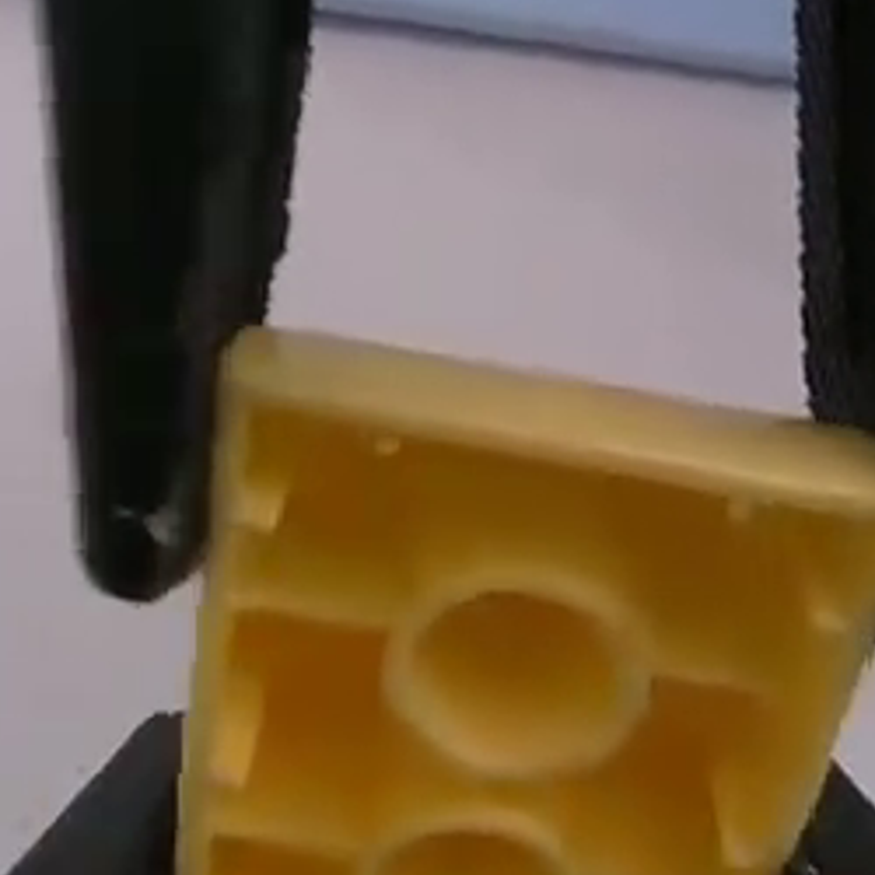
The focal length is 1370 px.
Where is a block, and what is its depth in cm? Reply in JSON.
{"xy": [533, 635], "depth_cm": 6.8}
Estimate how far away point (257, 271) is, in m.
0.07
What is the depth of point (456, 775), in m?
0.07
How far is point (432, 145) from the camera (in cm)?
44.6
